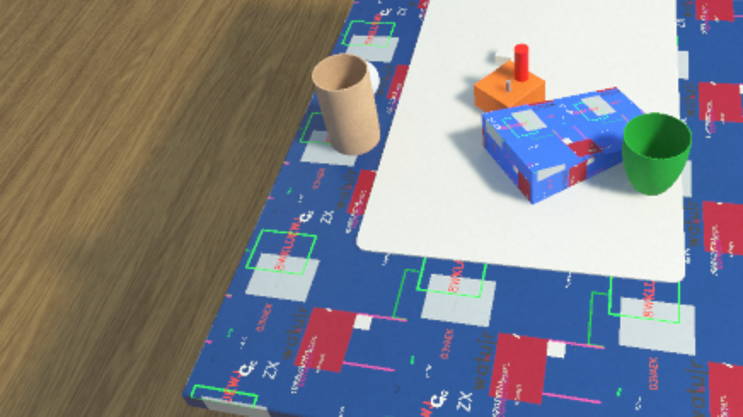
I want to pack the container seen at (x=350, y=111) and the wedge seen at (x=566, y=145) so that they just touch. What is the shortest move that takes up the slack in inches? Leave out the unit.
5.2

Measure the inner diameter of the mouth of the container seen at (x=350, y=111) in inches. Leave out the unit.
2.5

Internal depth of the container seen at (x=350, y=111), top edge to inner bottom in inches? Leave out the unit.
4.2

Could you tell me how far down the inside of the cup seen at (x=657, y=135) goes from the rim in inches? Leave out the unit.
2.8

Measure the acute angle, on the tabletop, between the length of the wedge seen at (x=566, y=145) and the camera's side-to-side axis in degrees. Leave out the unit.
25

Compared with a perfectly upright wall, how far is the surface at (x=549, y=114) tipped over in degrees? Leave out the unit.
74

